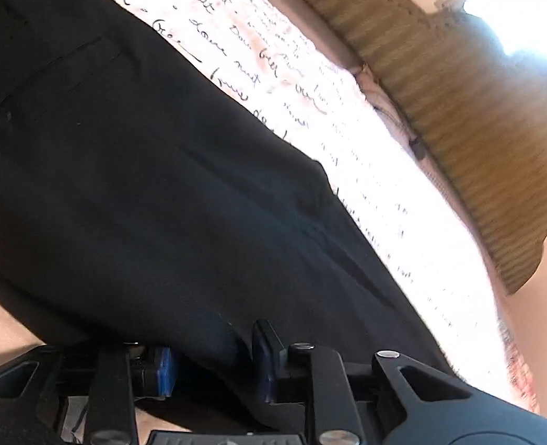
<question>What distance is pixel column 312, row 74 from the camera at?</question>
<answer>0.499 m</answer>
<question>Say which is more distant from the camera: pixel column 178, row 163 or pixel column 312, row 441.</question>
<answer>pixel column 178, row 163</answer>
<question>I need the actual distance from pixel column 300, row 296 to pixel column 336, row 70, not the on-screen one.</question>
<answer>0.536 m</answer>
